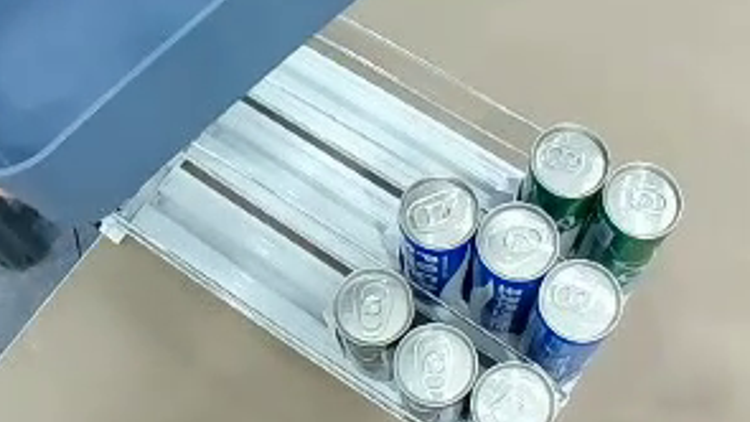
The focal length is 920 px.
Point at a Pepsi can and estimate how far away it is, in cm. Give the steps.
Location: (438, 207)
Opposite edges: (402, 237), (474, 237)
Size in the image = 474 - 402 = 72 px
Real size ≈ 4.4 cm
Depth = focal length * real size / size in the image = 920 * 4.4 / 72 = 56.2 cm
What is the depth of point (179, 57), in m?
0.429
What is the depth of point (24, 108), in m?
0.528
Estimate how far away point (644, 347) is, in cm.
65.3
